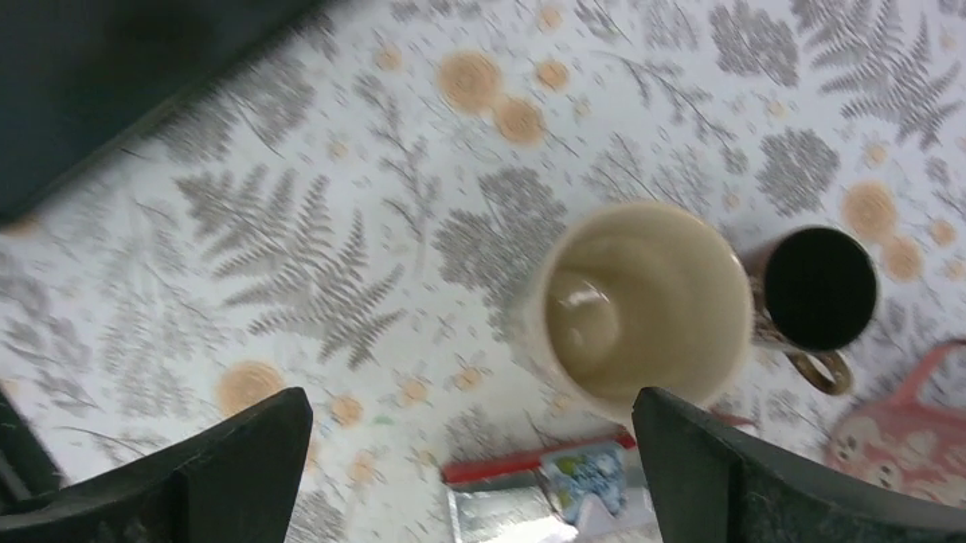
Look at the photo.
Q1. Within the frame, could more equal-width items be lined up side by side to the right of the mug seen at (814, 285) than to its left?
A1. No

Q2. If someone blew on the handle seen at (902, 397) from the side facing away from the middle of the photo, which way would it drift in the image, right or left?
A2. Left

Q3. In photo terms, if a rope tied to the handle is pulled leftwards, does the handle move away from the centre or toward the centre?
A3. Toward the centre

